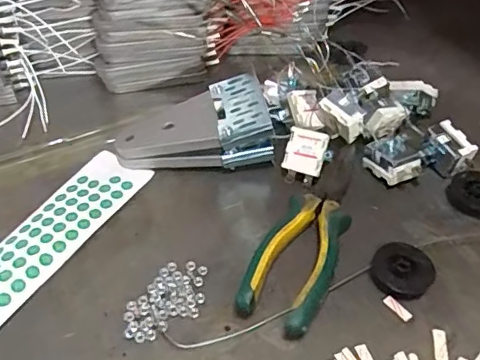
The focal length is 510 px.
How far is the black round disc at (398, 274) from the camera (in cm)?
34.4
